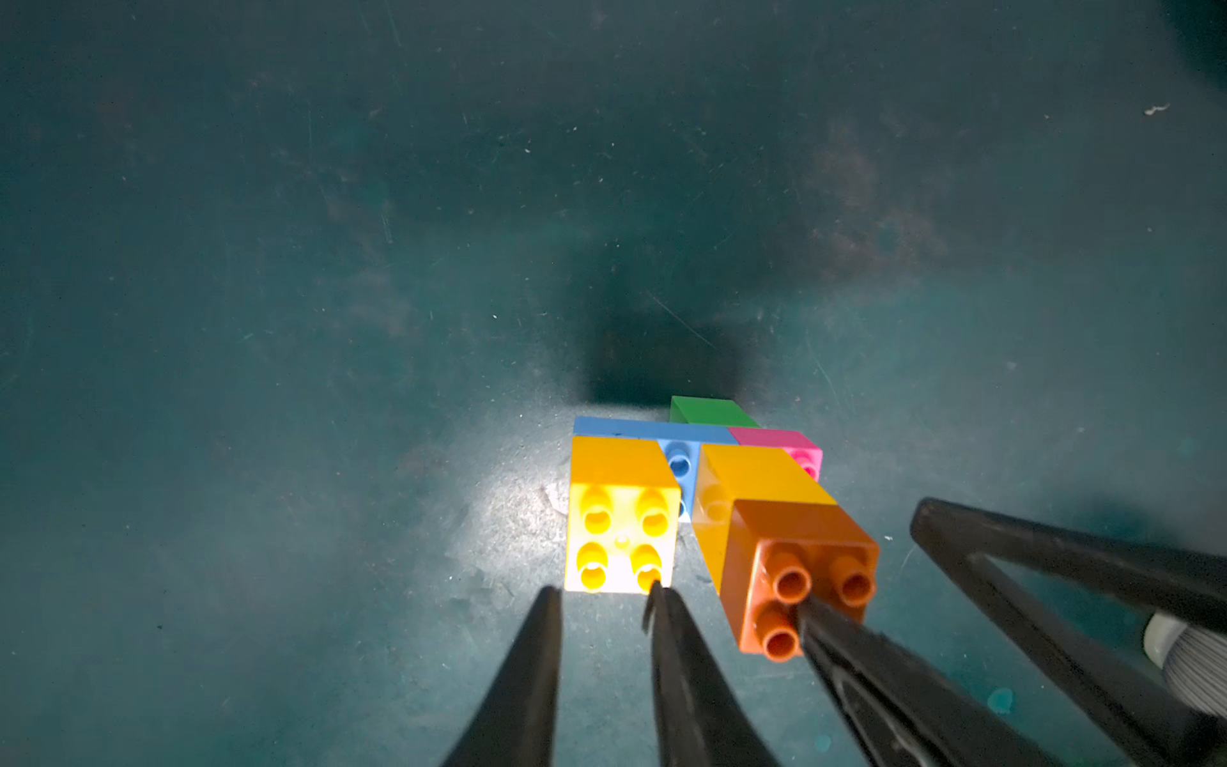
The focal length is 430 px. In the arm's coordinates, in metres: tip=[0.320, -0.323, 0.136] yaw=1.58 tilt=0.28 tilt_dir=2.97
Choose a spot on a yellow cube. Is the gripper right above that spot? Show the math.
Yellow cube: pixel (620, 532)
Going straight down, the gripper lands at: (603, 543)
Error right in the picture ≈ 0.005 m
Error up in the picture ≈ 0.003 m
Picture right, in the arm's axes = (cos(yaw), sin(yaw)) = (cos(1.58), sin(1.58)) = (-0.009, 1.000)
Picture up, in the arm's axes = (-sin(yaw), cos(yaw)) = (-1.000, -0.009)
Move = error right × picture right + error up × picture up = 0.005 × (-0.009, 1.000) + 0.003 × (-1.000, -0.009) = (-0.003, 0.005) m
New position = tip + move = (0.320, -0.323) + (-0.003, 0.005) = (0.317, -0.318) m
Length of the move = √((-0.003)² + 0.005²) = 0.006 m
Lined up (within 0.02 m)? 0.006 < 0.02, so yes
